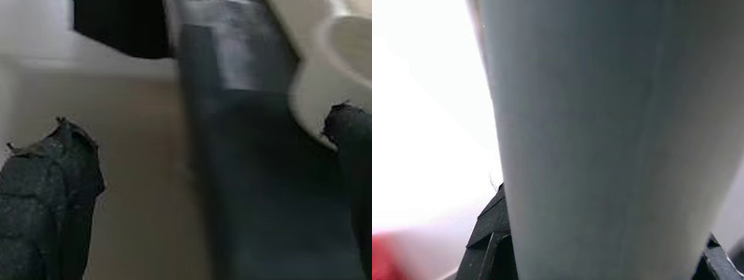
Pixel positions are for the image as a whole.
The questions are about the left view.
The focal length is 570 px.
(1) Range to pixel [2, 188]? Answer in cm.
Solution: 7.9 centimetres
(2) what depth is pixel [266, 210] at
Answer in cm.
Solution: 20.8 centimetres
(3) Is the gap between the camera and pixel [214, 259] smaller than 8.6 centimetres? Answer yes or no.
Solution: no
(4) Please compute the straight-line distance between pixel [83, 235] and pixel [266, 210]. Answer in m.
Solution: 0.124 metres
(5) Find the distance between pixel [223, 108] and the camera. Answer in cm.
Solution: 24.5 centimetres
